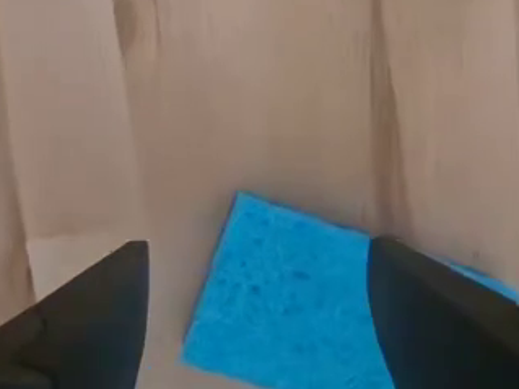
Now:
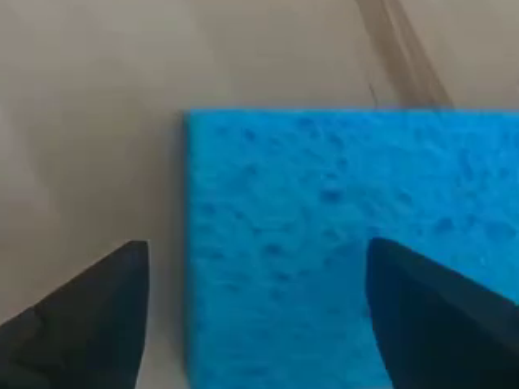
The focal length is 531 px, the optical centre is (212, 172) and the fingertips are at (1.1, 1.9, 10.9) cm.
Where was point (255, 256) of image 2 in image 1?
[244, 290]
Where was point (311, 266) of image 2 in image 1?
[275, 309]
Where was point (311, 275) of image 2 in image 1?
[273, 314]
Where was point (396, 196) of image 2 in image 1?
[342, 287]
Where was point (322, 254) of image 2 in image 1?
[284, 305]
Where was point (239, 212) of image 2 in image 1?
[244, 262]
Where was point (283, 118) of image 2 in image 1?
[288, 219]
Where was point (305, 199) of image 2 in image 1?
[284, 270]
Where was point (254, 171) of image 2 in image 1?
[260, 243]
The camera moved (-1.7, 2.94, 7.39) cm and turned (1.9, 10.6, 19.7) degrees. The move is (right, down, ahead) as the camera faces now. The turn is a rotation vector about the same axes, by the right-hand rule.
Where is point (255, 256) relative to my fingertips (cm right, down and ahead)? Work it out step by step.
In image 1: (244, 290)
Lens distortion: small
Corrected for the turn = (244, 290) rotated by (-1.9, -10.6, -19.7) degrees = (189, 307)
Shift in x = 189 - 255 = -66 px
Pixels from centre = 189 - 212 = -23 px
Depth = (focal length * move right - pixels from centre * move ahead) / shift = (531 * (-1.7) - (-23) * 7.39) / (-66) = (-902.7 - (-169.97)) / (-66) = -732.73 / (-66) = 11.1 cm
Right of the camera = (x - centre x) * depth / focal length = (255 - 212) * 11.1 / 531 = 0.9 cm
Down from the camera = (y - centre y) * depth / focal length = (256 - 172) * 11.1 / 531 = 1.8 cm
Offset = (right, down, depth) - fingertips = (0.9, 1.8, 11.1) - (1.1, 1.9, 10.9) = (-0.2, -0.1, 0.2) cm
If I closed now, would that point be between the fingertips? yes
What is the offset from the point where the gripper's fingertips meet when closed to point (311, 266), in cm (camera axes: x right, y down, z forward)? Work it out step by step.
In image 1: (275, 309)
Lens distortion: small
Corrected for the turn = (275, 309) rotated by (-1.9, -10.6, -19.7) degrees = (224, 313)
Shift in x = 224 - 311 = -87 px
Pixels from centre = 224 - 212 = 12 px
Depth = (focal length * move right - pixels from centre * move ahead) / shift = (531 * (-1.7) - 12 * 7.39) / (-87) = (-902.7 - 88.68) / (-87) = -991.38 / (-87) = 11.4 cm
Right of the camera = (x - centre x) * depth / focal length = (311 - 212) * 11.4 / 531 = 2.1 cm
Down from the camera = (y - centre y) * depth / focal length = (266 - 172) * 11.4 / 531 = 2.0 cm
Offset = (right, down, depth) - fingertips = (2.1, 2.0, 11.4) - (1.1, 1.9, 10.9) = (1.0, 0.1, 0.5) cm
If I closed now, would that point be between the fingertips? yes
